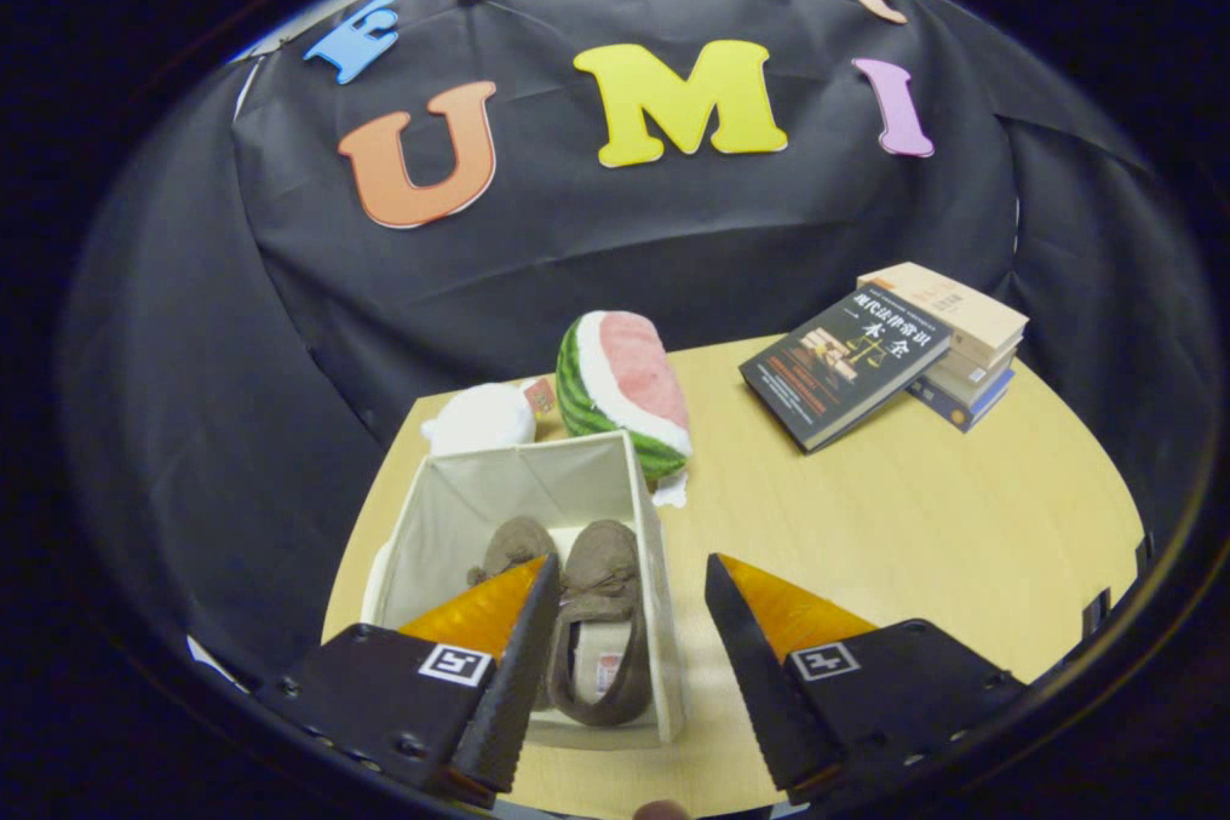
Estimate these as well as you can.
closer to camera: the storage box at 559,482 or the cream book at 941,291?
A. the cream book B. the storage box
B
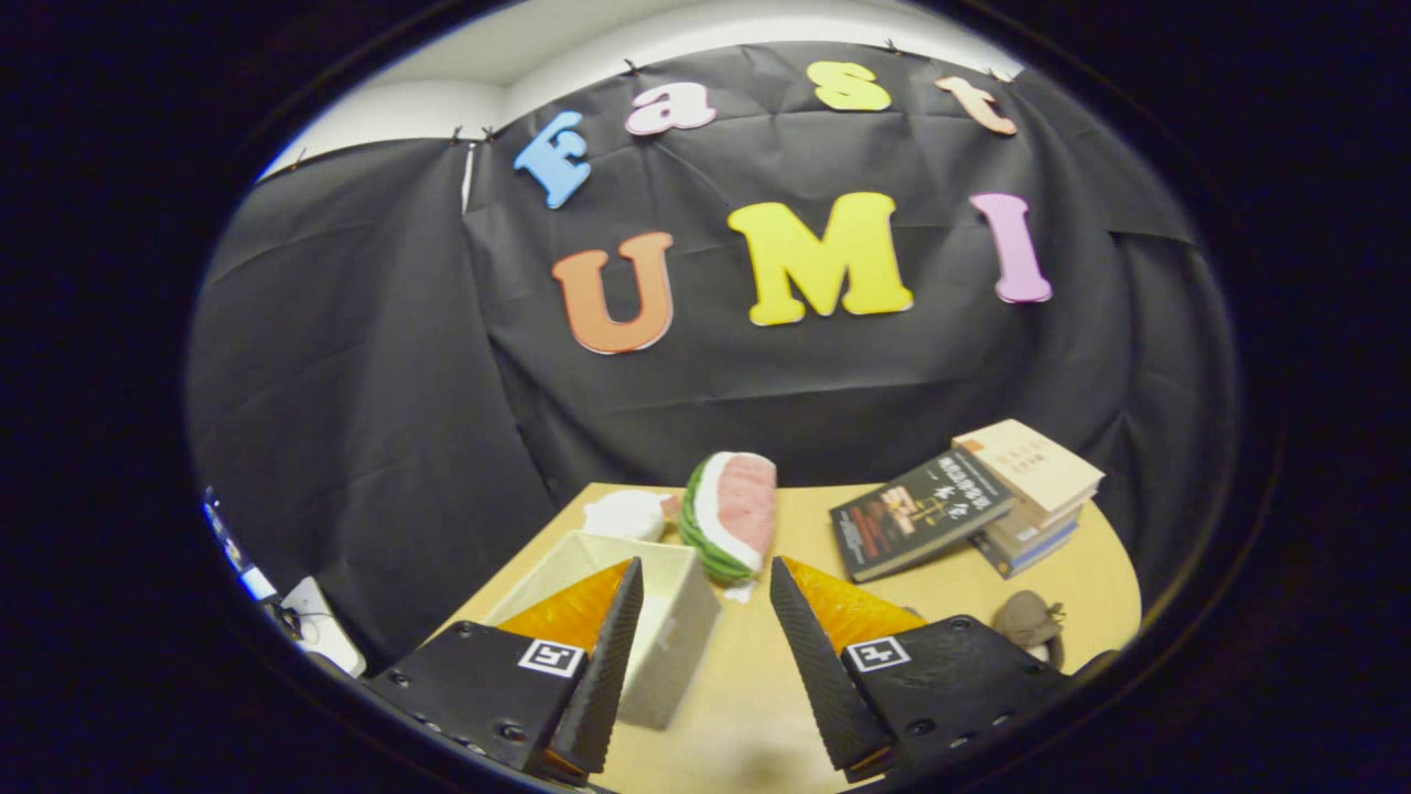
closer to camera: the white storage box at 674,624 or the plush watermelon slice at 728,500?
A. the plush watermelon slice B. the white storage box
B
